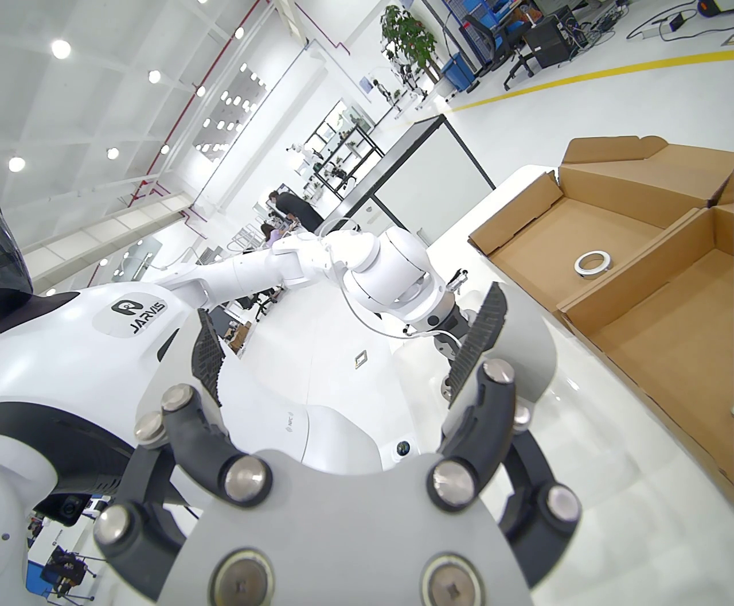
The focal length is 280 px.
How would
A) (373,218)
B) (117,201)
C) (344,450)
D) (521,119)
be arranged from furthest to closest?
(117,201) > (521,119) > (373,218) > (344,450)

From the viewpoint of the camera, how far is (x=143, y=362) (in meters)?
0.329

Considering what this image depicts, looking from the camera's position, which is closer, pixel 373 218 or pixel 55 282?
pixel 373 218

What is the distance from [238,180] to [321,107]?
225.6 cm

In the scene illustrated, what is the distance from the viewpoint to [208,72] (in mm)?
4755

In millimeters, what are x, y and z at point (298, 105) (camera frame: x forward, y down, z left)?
(5175, -3648, 984)

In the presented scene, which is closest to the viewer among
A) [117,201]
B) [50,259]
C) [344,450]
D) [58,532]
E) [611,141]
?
[344,450]

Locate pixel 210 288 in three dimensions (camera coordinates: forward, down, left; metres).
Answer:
(0.512, -0.012, 0.259)

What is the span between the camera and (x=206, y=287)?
51.1 cm

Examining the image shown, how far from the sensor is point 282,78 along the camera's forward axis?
5.012 m

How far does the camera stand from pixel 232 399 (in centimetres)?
41.3

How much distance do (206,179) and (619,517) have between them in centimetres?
707.7

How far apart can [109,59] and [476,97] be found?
500.0 cm

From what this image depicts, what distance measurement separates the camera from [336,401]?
1998 millimetres

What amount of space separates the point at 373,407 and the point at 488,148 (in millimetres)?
2743

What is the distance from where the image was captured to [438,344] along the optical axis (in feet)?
1.293

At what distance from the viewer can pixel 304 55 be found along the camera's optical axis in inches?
192.01

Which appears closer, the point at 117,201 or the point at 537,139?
the point at 537,139

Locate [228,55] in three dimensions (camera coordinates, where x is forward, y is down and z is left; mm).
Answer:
(4623, -4212, 2110)

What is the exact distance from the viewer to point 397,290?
0.345 meters

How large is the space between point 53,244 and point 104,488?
20.415 ft

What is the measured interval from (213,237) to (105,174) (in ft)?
6.779

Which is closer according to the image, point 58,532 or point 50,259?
point 58,532
